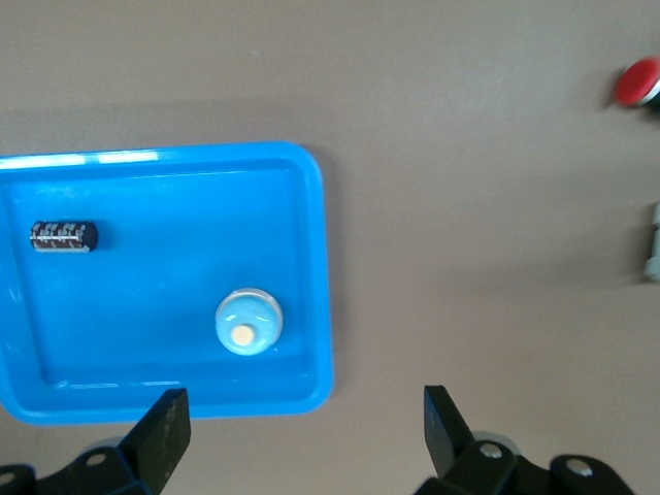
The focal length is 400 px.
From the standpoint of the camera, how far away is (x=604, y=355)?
0.417 m

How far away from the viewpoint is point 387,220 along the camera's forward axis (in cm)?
38.6

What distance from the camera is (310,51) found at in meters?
0.354

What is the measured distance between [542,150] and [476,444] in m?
0.340

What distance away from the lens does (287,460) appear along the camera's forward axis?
1.454 ft

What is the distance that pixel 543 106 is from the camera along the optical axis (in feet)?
1.195

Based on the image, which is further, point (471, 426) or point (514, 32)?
point (471, 426)

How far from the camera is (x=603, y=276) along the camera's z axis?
398mm

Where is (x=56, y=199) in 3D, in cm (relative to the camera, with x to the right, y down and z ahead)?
(-26.4, -4.7, 37.8)

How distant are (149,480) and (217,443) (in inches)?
14.25

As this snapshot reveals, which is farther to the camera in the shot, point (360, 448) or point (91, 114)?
point (360, 448)

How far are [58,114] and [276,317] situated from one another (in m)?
0.275

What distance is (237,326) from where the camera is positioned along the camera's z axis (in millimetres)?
364

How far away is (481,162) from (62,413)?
480mm

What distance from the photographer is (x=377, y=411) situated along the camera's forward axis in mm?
431

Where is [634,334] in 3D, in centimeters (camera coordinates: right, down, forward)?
(31.5, 8.9, 41.2)

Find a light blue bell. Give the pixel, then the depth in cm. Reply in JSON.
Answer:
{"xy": [249, 321], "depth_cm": 36.7}

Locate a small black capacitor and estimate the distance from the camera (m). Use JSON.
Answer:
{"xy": [63, 235], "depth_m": 0.356}

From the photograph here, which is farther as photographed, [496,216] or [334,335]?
[334,335]
